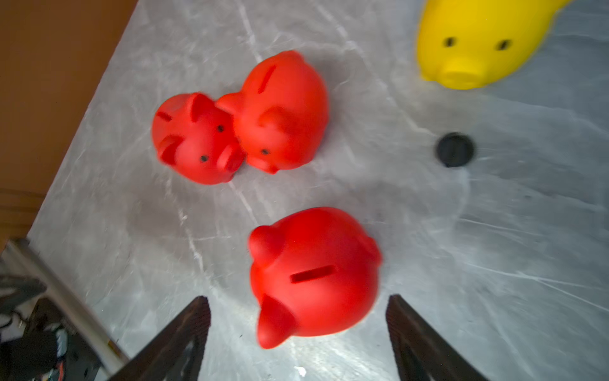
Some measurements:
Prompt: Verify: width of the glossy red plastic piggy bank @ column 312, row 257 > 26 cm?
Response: no

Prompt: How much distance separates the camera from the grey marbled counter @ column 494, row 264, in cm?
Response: 20.1 cm from the camera.

